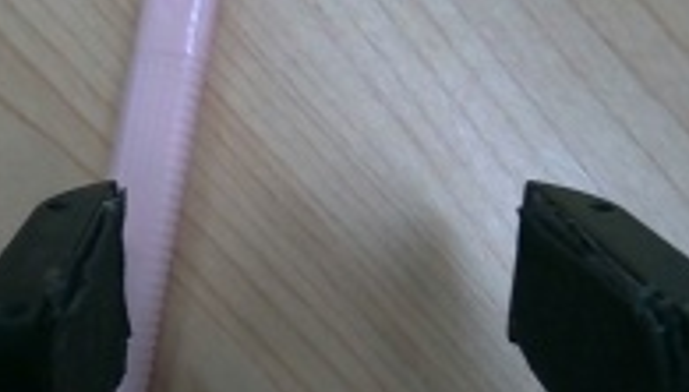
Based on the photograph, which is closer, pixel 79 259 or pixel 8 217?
pixel 79 259

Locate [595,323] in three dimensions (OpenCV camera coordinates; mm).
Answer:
(26, 13, 83)

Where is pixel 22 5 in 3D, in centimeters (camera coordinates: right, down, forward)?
(-5.6, -3.4, 12.9)

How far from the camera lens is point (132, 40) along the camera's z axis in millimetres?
130

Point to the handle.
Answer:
(167, 72)

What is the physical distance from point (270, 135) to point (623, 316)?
0.231 ft

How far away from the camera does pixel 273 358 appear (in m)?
0.130

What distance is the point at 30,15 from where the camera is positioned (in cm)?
12.9

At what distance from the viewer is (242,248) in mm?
131

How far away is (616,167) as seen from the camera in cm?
13.6

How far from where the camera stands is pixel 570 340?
0.289 feet

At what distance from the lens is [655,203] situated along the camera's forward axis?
0.449ft

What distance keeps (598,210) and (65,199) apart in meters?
0.063

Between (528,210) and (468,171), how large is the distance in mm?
38

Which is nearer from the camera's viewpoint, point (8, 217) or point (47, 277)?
point (47, 277)

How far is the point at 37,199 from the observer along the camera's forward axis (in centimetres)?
12.8
